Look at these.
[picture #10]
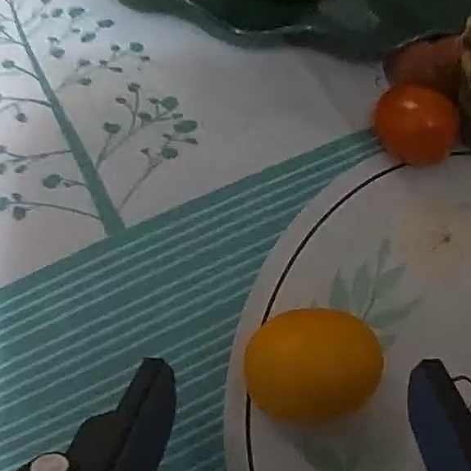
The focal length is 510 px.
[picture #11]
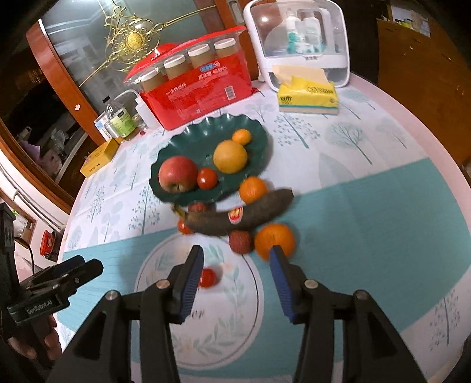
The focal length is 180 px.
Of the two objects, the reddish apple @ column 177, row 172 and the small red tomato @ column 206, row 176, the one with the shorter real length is the small red tomato.
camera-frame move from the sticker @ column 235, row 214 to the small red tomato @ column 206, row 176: 4.6 cm left, 5.6 cm up and 5.8 cm forward
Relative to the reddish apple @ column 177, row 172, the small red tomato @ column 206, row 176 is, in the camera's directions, 4.4 cm right, 0.5 cm down and 1.4 cm forward.
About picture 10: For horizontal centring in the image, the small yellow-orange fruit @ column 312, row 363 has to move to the left.
